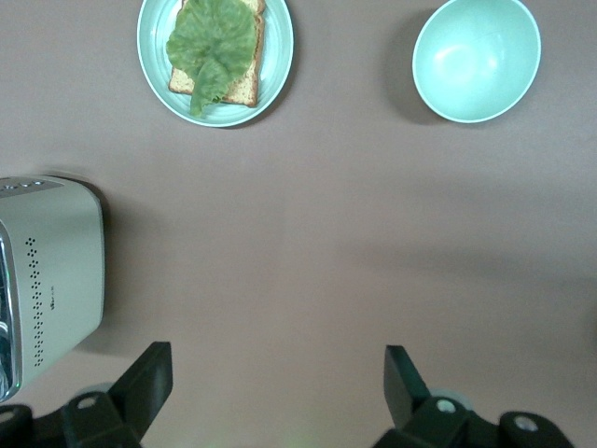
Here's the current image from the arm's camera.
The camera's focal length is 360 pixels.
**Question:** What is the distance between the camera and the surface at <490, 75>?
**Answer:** 43.2 cm.

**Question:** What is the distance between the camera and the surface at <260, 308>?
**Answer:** 55.7 cm.

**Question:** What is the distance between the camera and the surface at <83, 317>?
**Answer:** 51.5 cm.

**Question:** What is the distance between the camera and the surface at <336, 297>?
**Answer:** 53.9 cm.

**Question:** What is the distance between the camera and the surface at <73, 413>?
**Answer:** 10.0 cm.

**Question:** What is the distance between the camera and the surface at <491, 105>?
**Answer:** 42.2 cm.

